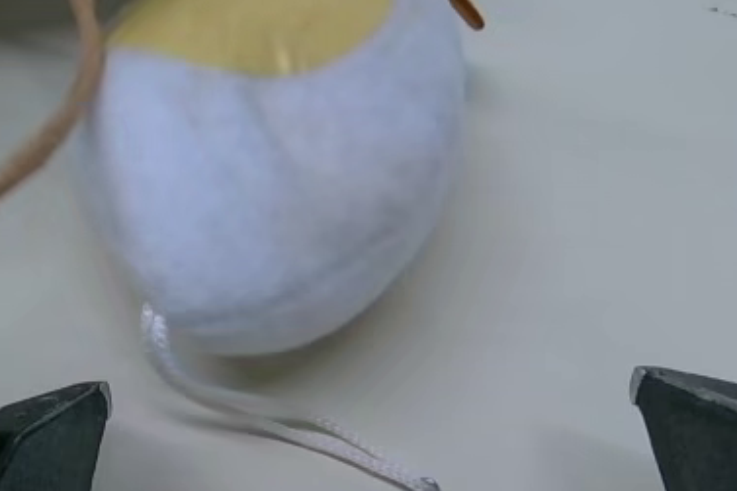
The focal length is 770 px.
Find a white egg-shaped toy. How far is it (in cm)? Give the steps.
Location: (272, 124)
Edges: (89, 201), (430, 231)
Size in pixels = √((430 - 89)² + (231 - 201)²) = 342 px
Physical size ≈ 5.1 cm
Depth = focal length × physical size / size in pixels = 770 × 5.1 / 342 = 11.5 cm
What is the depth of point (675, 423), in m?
0.093
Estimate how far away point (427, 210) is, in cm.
11.8
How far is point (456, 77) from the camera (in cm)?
12.8
